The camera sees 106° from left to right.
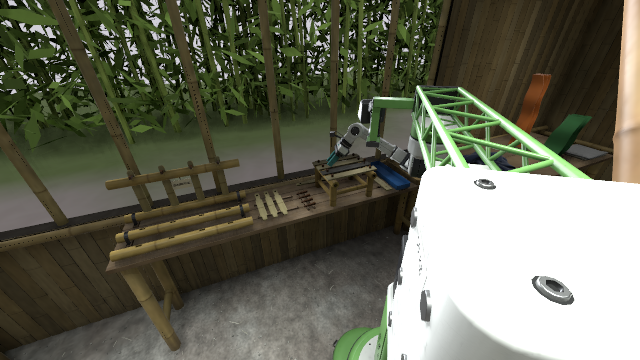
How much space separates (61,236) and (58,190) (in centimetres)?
262.0

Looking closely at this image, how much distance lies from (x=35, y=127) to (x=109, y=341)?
4213mm

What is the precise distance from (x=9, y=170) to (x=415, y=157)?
546.4 cm

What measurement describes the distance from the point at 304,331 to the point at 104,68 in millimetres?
4711

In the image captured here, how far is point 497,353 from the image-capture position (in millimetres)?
112

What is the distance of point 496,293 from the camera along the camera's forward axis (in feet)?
0.412

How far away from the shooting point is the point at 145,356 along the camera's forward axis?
139.7 centimetres

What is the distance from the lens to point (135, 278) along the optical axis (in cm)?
110.5

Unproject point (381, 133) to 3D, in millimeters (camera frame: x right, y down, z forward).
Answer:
(457, -345, 1793)

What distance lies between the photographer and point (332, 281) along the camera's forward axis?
5.944ft

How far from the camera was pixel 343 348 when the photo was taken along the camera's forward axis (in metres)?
1.185

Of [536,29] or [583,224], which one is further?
[536,29]

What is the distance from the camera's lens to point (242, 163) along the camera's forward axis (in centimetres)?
356.7

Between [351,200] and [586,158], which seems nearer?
[351,200]

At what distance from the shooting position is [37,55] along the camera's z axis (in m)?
4.035

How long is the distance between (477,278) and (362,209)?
77.25 inches

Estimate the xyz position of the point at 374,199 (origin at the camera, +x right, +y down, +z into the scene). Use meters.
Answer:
(0.327, 0.117, 1.450)

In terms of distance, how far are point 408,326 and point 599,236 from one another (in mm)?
153

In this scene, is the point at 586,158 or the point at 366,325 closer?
the point at 366,325

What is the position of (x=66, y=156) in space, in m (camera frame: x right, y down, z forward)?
(-4.055, -0.376, 3.863)

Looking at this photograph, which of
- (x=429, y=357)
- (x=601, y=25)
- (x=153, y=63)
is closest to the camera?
(x=429, y=357)

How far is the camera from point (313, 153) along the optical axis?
3844 millimetres

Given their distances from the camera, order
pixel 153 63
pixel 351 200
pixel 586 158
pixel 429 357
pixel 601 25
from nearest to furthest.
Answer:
pixel 429 357 → pixel 351 200 → pixel 586 158 → pixel 601 25 → pixel 153 63
